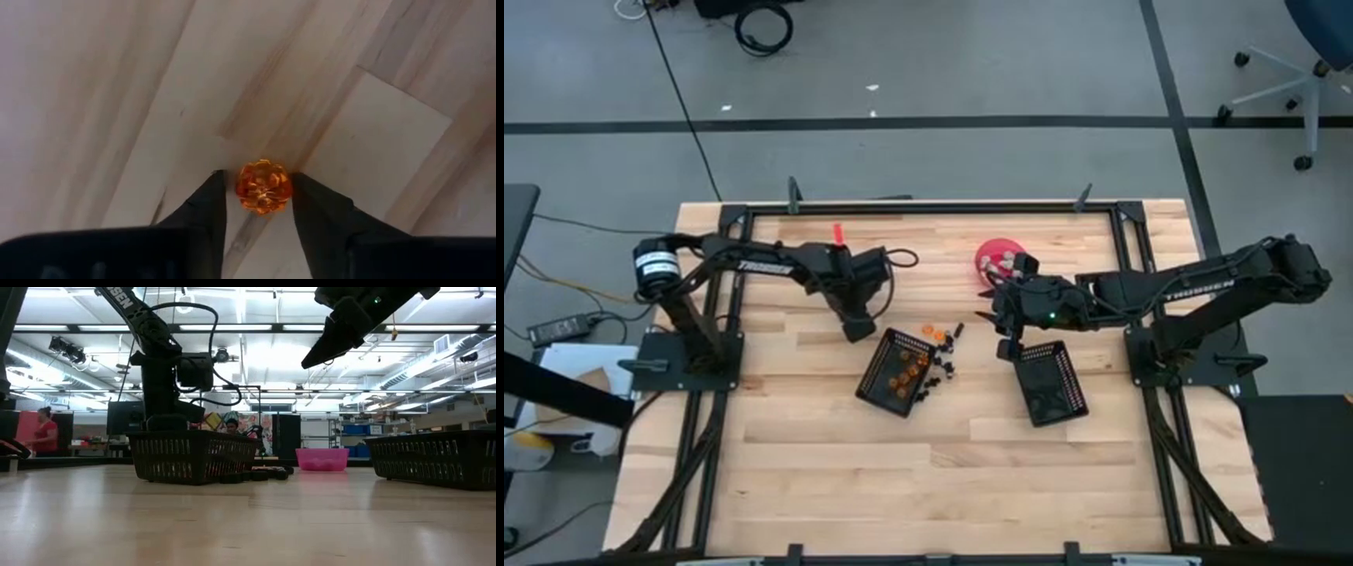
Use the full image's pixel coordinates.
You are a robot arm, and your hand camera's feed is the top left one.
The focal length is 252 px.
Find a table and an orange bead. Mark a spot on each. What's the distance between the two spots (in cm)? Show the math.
Table: pixel (387, 132), depth ≈ 9.4 cm
Orange bead: pixel (263, 186), depth ≈ 9.3 cm
Difference across the image ≈ 5.1 cm
Depth difference = 9.4 - 9.3 = 0.1 cm
Total distance = √(difference across the image² + depth difference²) = √(5.1² + 0.1²) = 5.1 cm
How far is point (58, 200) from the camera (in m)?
0.11
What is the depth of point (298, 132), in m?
0.10
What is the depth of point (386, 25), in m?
0.09
